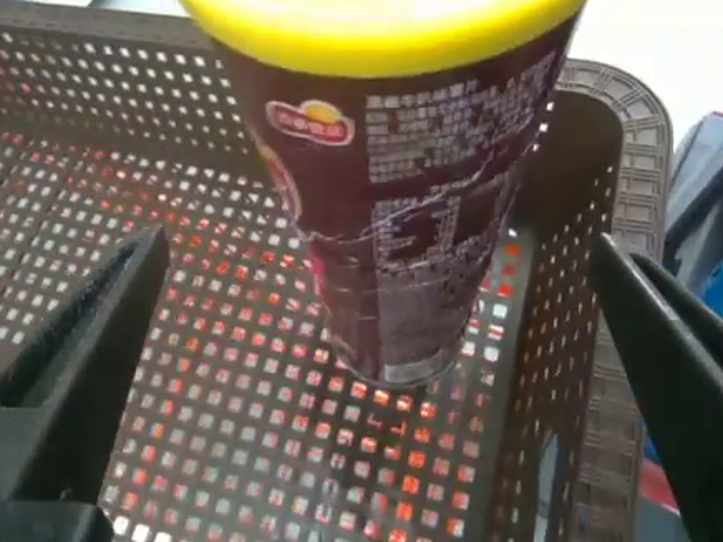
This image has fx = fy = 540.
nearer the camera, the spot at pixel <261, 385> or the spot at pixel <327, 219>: spot at pixel <327, 219>
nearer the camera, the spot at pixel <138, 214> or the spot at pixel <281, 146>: spot at pixel <281, 146>
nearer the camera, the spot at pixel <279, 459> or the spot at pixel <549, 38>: spot at pixel <549, 38>
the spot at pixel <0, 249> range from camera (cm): 31.4
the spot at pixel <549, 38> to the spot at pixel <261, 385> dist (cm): 22.6
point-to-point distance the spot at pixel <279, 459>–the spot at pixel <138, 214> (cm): 16.7
